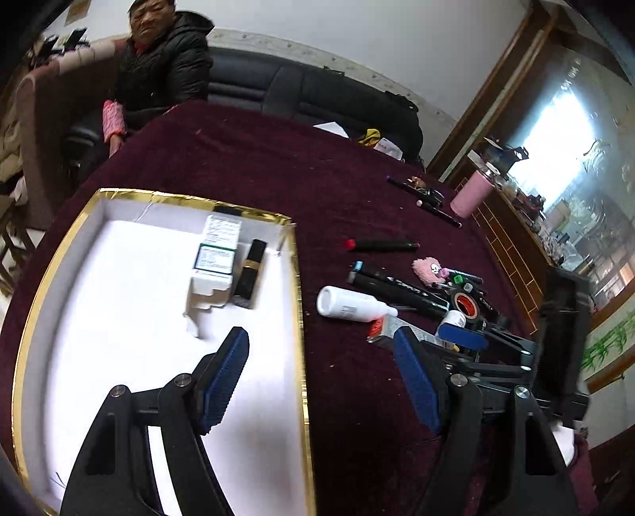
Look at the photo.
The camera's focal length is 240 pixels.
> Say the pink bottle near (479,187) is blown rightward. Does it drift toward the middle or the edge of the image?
The edge
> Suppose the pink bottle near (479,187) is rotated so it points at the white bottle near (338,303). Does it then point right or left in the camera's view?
Left
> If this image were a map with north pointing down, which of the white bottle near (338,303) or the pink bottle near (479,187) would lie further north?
The white bottle
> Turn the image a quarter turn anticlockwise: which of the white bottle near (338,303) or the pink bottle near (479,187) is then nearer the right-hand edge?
The white bottle
